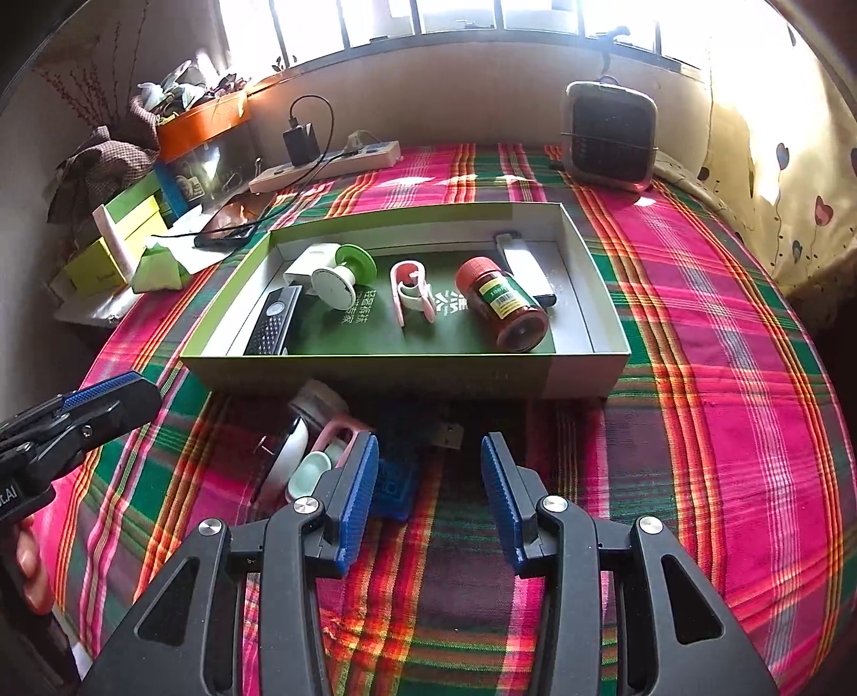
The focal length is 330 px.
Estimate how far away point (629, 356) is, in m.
0.12
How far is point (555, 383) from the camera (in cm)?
14.2
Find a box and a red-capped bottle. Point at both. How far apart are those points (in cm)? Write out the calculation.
Box: at (581, 358), depth ≈ 12.7 cm
Red-capped bottle: at (516, 317), depth ≈ 15.0 cm
Gap across the image ≈ 3.0 cm
Depth gap = 15.0 − 12.7 = 2.3 cm
Distance = √(gap across the image² + depth gap²) = √(3.0² + 2.3²) = 3.8 cm
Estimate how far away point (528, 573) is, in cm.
6.5
